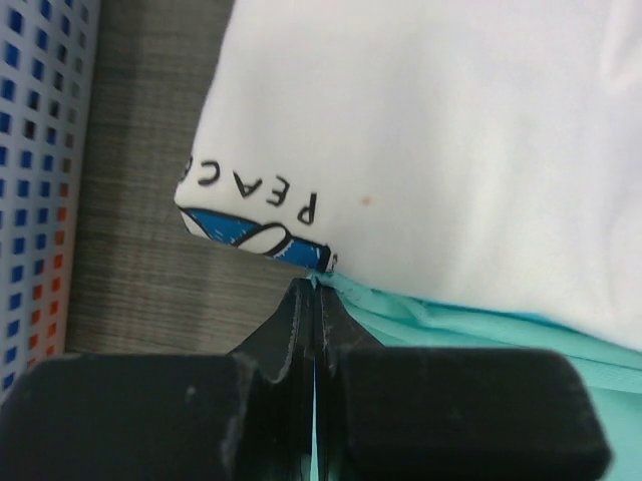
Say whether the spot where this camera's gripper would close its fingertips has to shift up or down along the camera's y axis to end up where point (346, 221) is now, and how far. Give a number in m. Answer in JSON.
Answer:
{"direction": "up", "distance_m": 0.025}

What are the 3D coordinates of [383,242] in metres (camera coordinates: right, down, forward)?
(0.020, 0.000, 0.127)

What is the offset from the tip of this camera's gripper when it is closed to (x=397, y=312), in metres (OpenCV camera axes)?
(0.033, 0.009, 0.006)

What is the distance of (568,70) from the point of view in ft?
0.396

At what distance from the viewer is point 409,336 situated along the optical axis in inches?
6.11

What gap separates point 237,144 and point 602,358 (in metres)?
0.154

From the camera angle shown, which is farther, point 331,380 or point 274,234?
point 274,234

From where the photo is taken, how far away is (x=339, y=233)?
0.128 m

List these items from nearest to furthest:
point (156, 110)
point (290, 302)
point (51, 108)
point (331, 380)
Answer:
point (331, 380) < point (290, 302) < point (51, 108) < point (156, 110)

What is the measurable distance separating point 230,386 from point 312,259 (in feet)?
0.331

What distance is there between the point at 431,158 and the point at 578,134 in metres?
0.048

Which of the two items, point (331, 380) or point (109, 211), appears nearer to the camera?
point (331, 380)

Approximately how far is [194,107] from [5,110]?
0.247ft

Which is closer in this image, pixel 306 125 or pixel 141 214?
pixel 306 125

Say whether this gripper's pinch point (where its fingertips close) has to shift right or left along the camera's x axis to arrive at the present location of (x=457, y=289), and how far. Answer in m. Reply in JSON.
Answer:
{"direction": "right", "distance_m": 0.048}

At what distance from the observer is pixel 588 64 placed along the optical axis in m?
0.122

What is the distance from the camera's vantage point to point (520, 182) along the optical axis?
0.121 metres

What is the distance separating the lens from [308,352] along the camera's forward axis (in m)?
0.083

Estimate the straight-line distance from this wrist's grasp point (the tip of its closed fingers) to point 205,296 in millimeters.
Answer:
65

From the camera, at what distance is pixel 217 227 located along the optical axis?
5.20 inches

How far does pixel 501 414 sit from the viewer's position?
31 millimetres

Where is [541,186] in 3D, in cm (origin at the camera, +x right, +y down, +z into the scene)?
(6.9, -1.8, 12.3)

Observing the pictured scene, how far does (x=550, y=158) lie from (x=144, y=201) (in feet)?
0.555

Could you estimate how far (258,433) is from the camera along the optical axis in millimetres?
41

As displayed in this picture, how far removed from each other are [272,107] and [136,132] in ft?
0.310

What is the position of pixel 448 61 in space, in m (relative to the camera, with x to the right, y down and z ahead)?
(0.038, -0.054, 0.117)

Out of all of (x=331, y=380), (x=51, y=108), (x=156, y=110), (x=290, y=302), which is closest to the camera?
(x=331, y=380)
